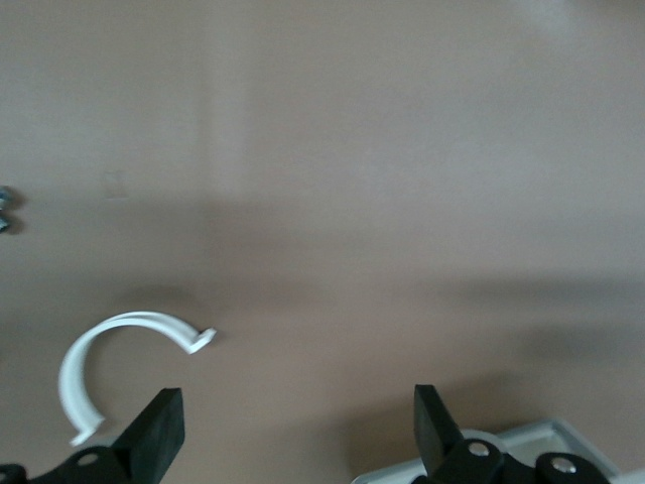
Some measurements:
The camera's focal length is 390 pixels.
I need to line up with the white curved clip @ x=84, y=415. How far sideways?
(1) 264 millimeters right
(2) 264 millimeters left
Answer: 2
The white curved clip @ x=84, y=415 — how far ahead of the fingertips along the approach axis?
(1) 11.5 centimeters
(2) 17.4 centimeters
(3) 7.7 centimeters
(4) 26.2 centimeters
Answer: 4
